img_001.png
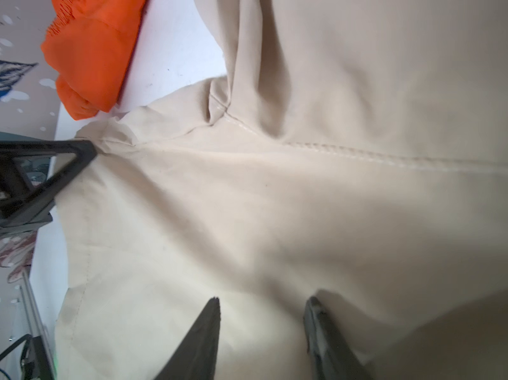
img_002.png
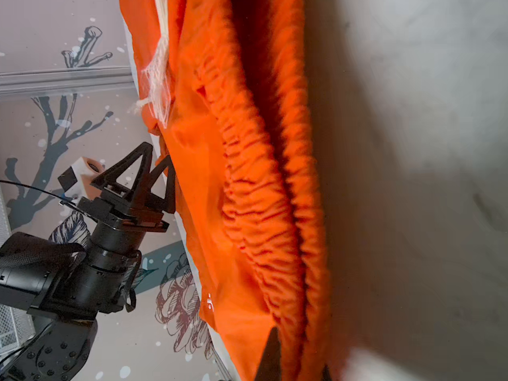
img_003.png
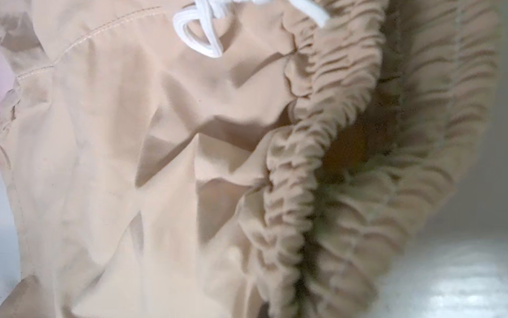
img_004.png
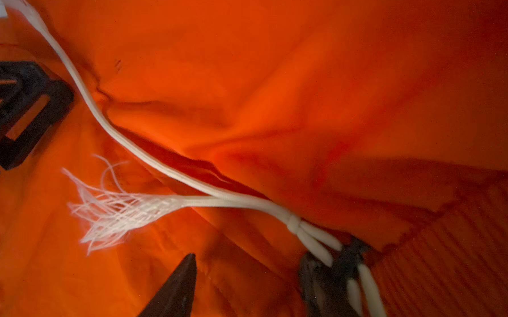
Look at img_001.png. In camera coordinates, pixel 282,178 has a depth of 10.0 centimeters.
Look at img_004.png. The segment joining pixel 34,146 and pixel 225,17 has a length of 16.8 centimeters.
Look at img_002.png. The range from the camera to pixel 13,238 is 34.8 centimeters.
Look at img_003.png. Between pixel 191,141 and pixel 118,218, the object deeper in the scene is pixel 118,218.
